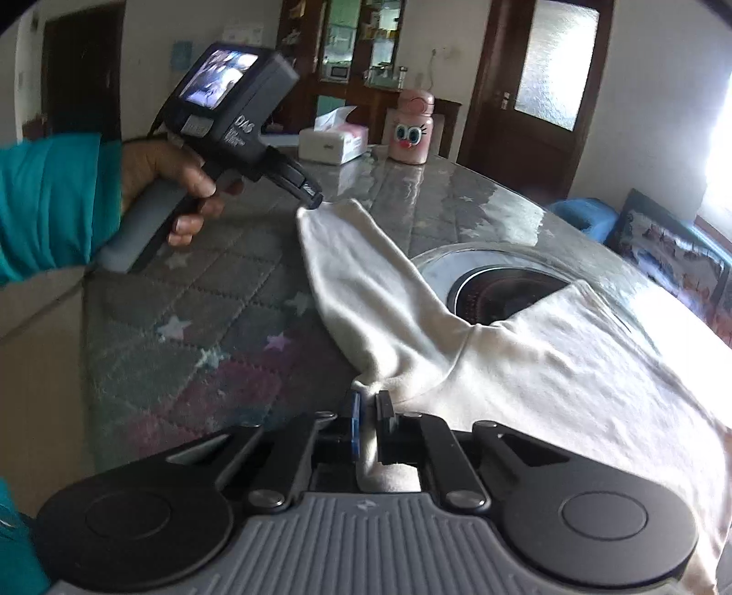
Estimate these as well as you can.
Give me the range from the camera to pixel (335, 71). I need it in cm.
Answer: 357.5cm
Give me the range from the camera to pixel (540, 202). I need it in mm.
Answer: 1970mm
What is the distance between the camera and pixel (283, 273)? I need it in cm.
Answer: 27.5cm
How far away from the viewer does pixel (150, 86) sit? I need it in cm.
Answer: 271.3cm
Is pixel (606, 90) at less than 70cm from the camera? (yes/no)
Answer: no
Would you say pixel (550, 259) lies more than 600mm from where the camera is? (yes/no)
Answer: no
